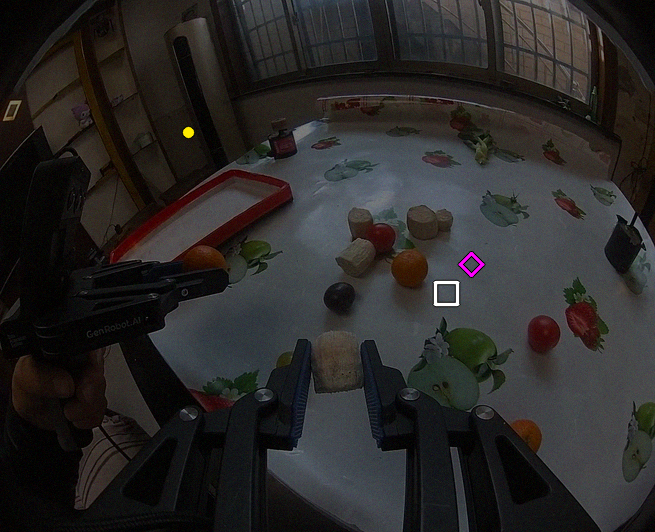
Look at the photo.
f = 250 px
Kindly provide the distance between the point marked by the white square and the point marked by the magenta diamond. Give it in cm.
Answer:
5.2
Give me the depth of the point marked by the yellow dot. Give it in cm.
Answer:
167.3
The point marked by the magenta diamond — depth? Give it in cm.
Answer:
24.1
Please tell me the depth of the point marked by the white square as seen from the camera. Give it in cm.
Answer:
22.5
